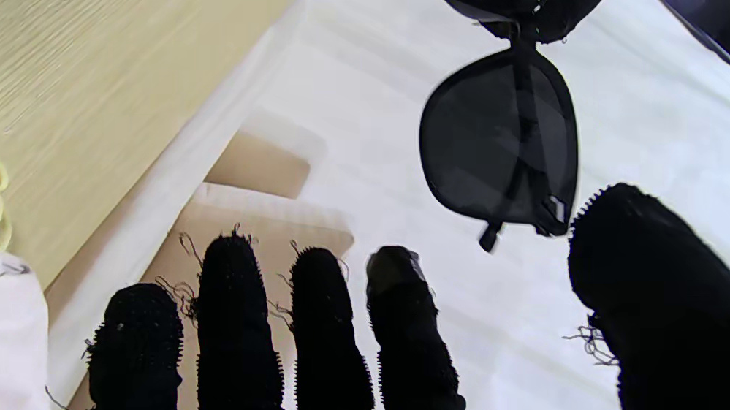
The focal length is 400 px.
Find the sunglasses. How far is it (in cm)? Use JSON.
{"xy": [502, 147], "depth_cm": 14.5}
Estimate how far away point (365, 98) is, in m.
0.62
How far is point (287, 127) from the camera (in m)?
0.57
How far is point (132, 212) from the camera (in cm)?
47.5
